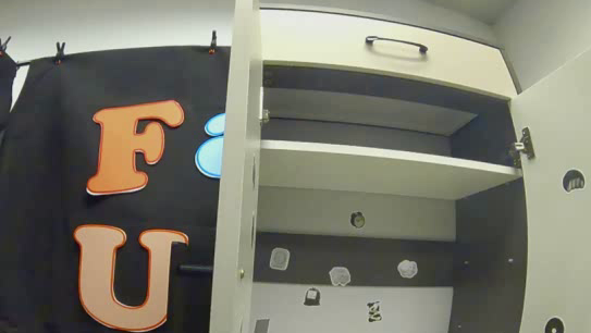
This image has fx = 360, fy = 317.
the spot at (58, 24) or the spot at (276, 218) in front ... spot at (276, 218)
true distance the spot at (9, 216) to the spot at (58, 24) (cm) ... 113
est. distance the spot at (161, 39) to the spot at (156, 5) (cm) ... 29
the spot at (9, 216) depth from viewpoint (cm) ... 81
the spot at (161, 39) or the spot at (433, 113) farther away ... spot at (161, 39)
